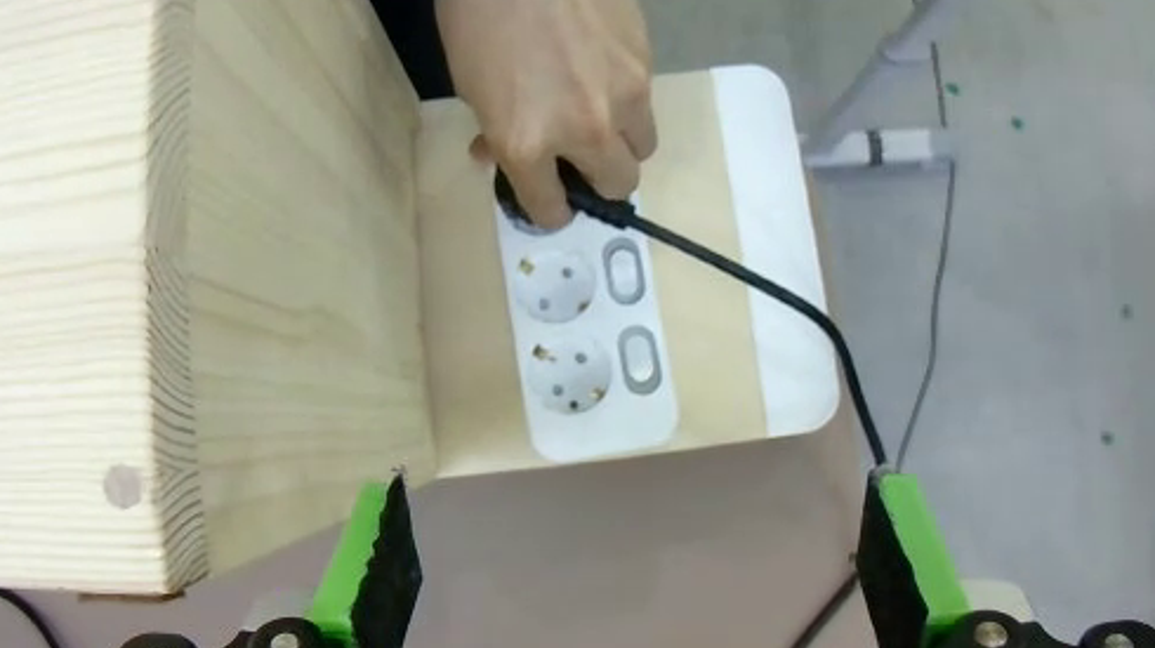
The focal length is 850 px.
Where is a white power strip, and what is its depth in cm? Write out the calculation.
Location: (581, 288)
Opposite edges: (515, 340), (657, 316)
Size in pixels = sqrt((657 - 515)^2 + (340 - 316)^2) = 144 px
Physical size ≈ 6.6 cm
Depth = focal length * physical size / size in pixels = 850 * 6.6 / 144 = 39.0 cm
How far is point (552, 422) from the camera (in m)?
0.382
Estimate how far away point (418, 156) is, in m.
0.444
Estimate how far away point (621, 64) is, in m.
0.327
